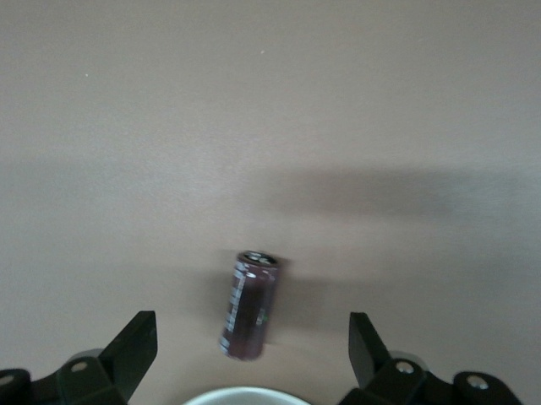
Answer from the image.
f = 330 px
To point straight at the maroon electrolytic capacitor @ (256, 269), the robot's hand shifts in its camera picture up.
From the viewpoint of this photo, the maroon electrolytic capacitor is 8in away.
